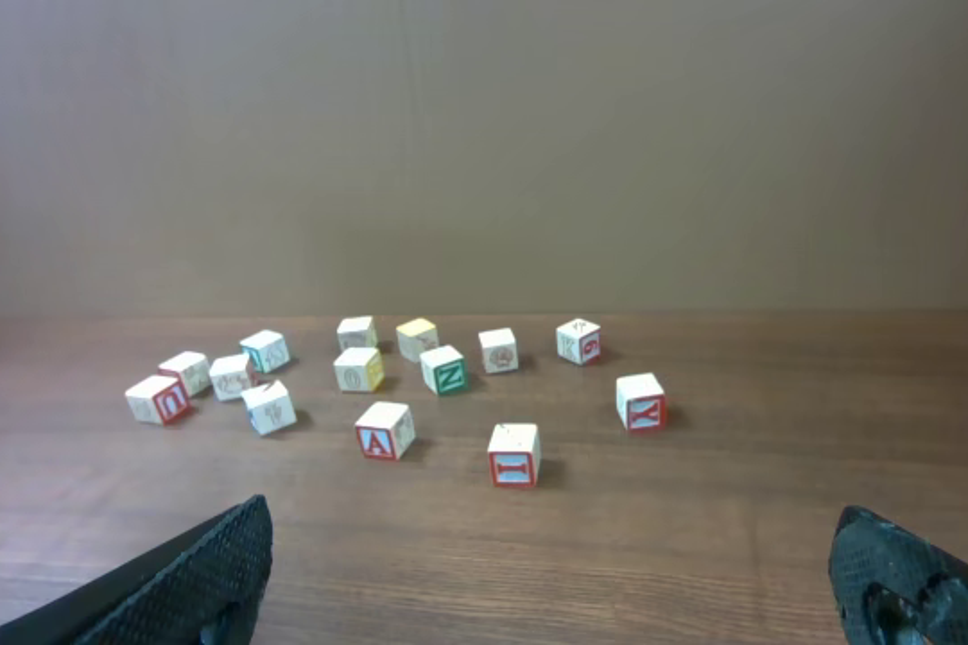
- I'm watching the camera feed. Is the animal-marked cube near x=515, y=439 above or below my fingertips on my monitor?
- Above.
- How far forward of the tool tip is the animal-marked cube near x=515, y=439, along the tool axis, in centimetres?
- 24.5 cm.
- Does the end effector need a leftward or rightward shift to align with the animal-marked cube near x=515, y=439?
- Left.
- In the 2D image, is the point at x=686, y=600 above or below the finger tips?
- Below.
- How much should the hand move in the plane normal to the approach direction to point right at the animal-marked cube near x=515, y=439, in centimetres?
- Left by 2.6 cm; down by 15.9 cm.
